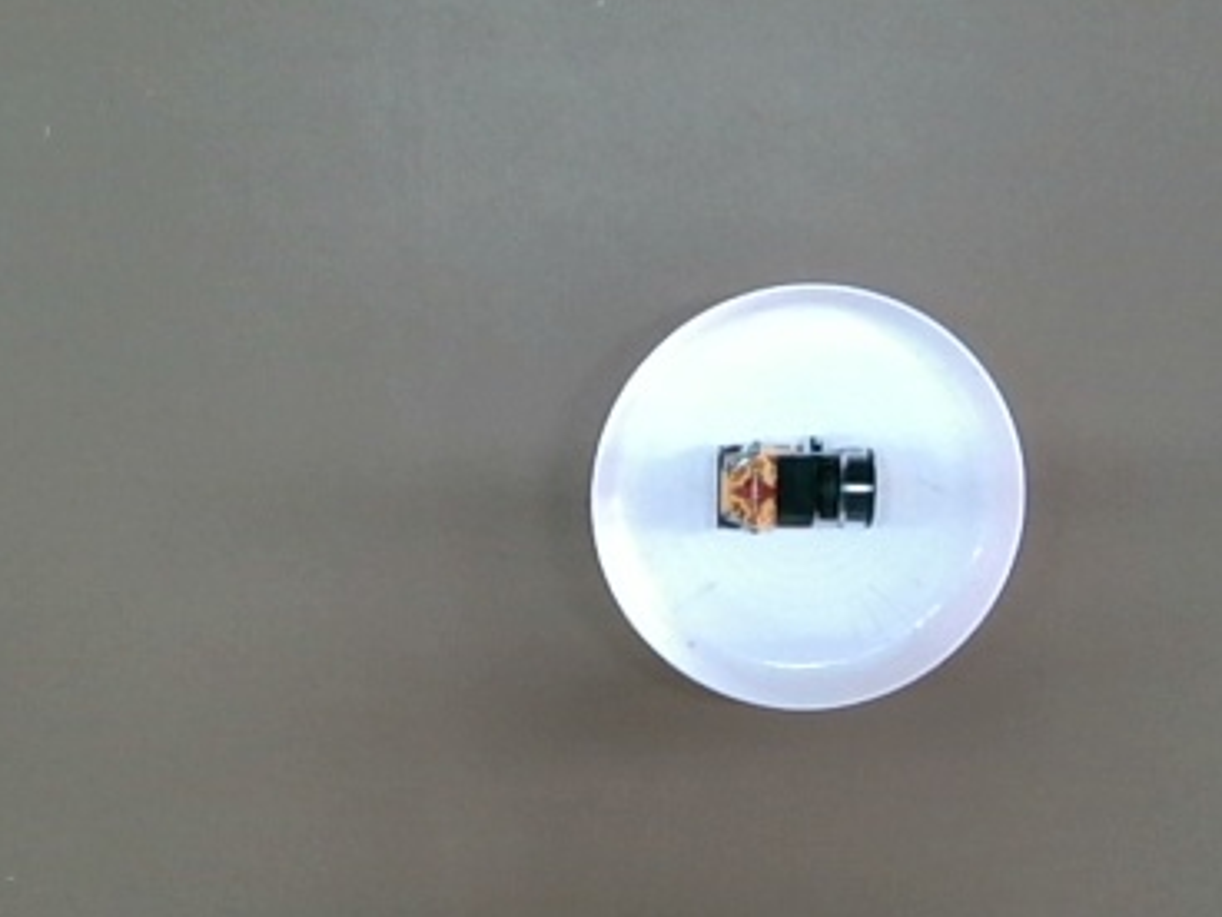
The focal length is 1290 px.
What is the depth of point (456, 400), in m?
0.566
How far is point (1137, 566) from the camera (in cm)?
57.2
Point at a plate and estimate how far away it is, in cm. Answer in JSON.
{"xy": [831, 616], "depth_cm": 58.2}
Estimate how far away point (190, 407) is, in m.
0.570
